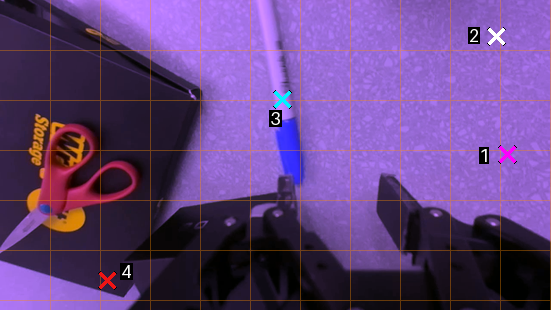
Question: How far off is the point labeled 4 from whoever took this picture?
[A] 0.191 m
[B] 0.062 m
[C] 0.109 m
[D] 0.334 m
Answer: [D] 0.334 m

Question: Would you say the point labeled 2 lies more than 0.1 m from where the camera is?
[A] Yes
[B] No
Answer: [A] Yes

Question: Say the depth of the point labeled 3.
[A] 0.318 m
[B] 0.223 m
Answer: [B] 0.223 m

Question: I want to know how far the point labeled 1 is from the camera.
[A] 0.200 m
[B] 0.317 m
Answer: [A] 0.200 m

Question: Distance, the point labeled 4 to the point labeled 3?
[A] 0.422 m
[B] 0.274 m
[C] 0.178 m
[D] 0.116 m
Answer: [B] 0.274 m

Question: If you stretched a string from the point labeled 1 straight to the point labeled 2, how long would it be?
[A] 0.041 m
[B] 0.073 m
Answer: [B] 0.073 m

